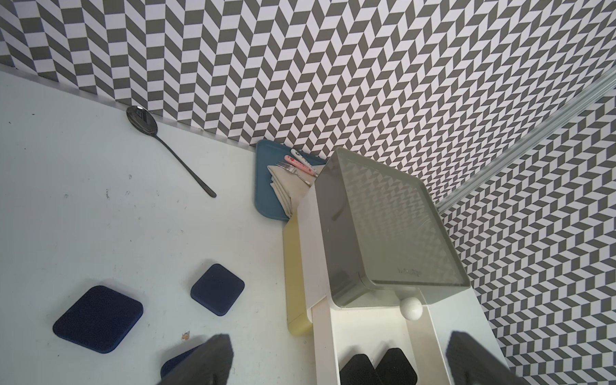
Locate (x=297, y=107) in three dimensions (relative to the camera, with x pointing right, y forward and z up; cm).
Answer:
(-1.8, 54.4, 17.9)

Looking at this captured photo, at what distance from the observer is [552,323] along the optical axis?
22.08 inches

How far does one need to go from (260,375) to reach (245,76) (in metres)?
0.487

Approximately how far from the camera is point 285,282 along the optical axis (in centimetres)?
41.7

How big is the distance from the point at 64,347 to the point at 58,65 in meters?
0.411

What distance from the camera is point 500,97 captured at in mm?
591

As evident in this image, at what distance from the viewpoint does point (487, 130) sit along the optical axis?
2.202 feet

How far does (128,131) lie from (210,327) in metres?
0.348

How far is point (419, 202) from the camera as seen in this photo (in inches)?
15.14

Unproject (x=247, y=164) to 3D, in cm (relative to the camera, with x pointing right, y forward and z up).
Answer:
(-13.3, 53.9, 5.6)

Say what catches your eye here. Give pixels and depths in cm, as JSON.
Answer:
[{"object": "dark blue tray", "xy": [269, 187], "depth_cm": 51.8}]

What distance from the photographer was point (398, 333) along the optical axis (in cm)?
35.5

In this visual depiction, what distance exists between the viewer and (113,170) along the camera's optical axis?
0.396 m

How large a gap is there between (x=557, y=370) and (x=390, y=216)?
0.729 m

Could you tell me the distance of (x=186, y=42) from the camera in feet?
1.403

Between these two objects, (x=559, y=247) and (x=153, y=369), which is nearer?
(x=153, y=369)

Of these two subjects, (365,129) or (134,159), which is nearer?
(134,159)
